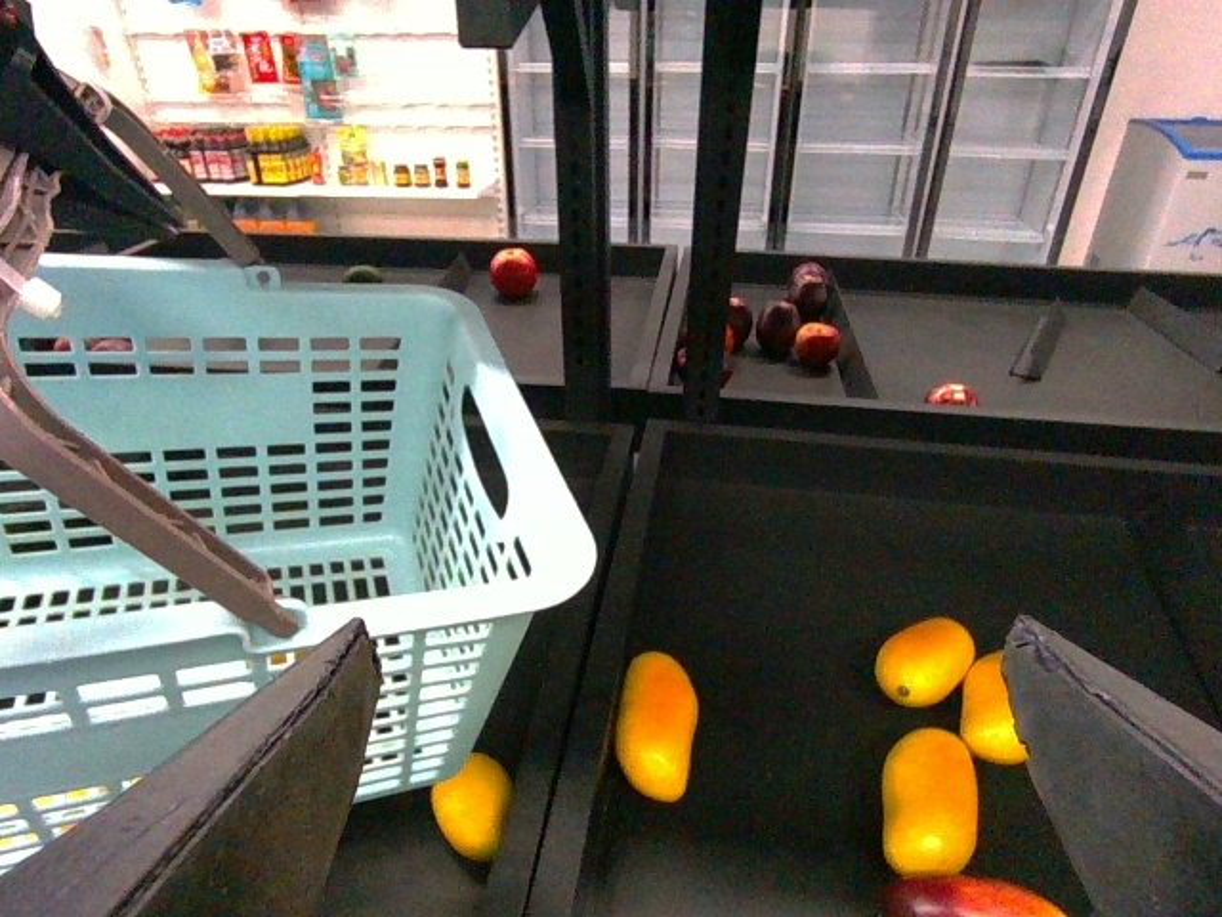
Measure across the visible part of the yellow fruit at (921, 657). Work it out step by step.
Real size: about 6.0 cm
Edge pixels: (897, 633), (952, 688)
Size in the image = sqrt((952 - 897)^2 + (688 - 633)^2) = 78 px
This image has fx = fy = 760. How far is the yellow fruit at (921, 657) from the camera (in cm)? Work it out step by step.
Distance from the camera = focal length * real size / size in the image = 760 * 6.0 / 78 = 58.5 cm
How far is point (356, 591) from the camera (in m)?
0.50
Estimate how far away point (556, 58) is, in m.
0.63
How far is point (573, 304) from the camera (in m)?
0.73
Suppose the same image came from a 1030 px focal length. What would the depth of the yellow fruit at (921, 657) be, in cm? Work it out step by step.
Distance from the camera = focal length * real size / size in the image = 1030 * 6.0 / 78 = 79.2 cm
